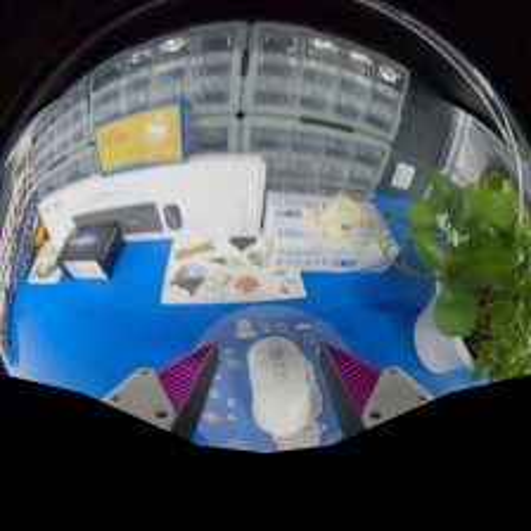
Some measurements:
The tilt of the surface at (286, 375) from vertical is 77 deg.
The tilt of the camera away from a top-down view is 40 deg.
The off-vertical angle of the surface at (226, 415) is 89 deg.
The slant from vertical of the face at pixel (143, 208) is 1 deg.
